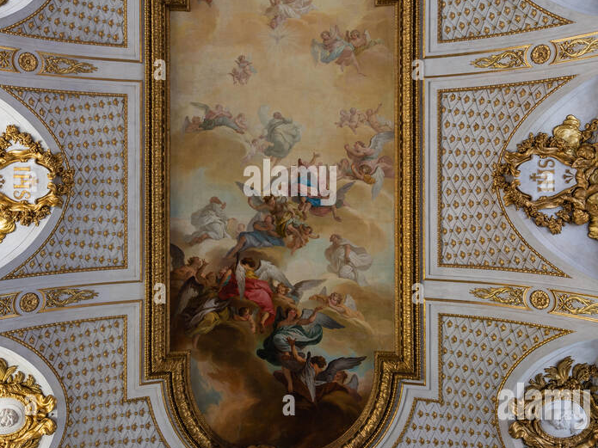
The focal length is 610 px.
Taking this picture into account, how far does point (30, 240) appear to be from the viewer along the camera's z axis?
9.76m

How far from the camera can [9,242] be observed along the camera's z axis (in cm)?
984

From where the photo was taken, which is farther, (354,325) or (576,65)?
(354,325)

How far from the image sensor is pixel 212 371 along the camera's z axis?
1101 cm

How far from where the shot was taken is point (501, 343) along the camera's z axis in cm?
1020

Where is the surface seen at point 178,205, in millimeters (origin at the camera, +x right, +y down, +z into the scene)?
(-2126, -331, 10781)

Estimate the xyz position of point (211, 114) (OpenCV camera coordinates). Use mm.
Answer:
(-1524, -1887, 10599)

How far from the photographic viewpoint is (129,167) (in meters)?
10.4

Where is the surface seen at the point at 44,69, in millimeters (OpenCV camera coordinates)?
(-4069, -2469, 9739)

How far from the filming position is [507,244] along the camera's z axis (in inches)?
397

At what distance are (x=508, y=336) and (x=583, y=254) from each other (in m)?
1.77

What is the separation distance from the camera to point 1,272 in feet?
31.2

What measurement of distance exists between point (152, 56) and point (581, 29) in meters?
6.76

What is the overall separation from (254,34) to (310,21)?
978mm

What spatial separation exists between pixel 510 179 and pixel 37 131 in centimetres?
761

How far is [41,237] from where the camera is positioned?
9.81 m

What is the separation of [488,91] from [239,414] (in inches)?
275

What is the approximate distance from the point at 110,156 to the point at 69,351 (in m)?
3.35

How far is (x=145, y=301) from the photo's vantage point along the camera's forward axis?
10.7 m
